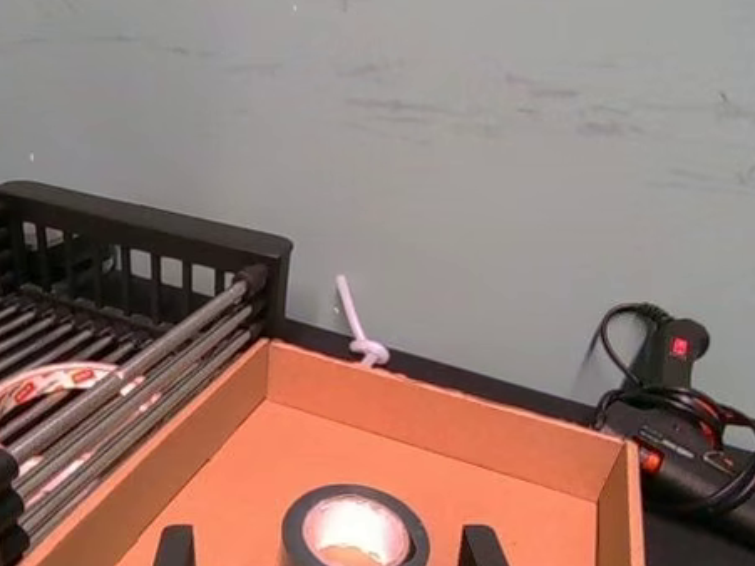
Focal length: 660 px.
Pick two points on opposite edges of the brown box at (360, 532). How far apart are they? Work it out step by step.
True size ≈ 21.4 cm
Endpoints: (77, 507), (642, 558)
Size in the image = √((642 - 77)² + (558 - 507)²) = 567 px
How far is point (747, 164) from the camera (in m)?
0.34
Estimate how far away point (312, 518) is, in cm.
27.3
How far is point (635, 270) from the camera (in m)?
0.38
